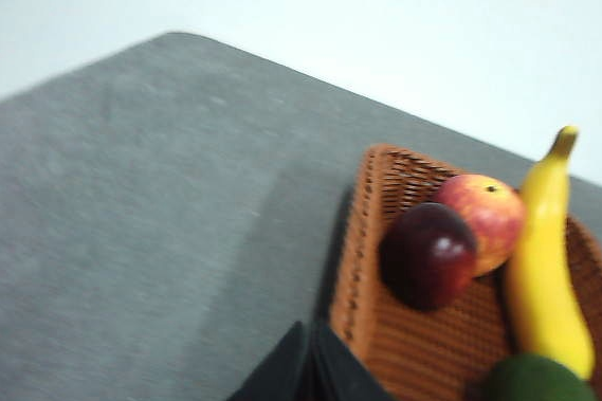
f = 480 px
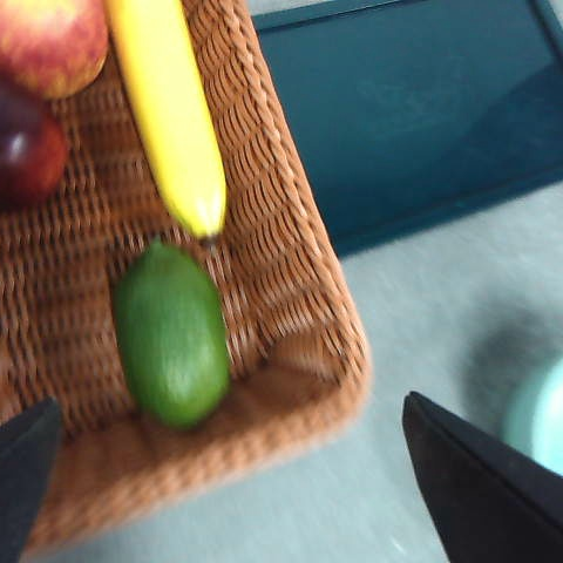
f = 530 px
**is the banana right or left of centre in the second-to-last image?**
right

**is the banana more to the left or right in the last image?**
left

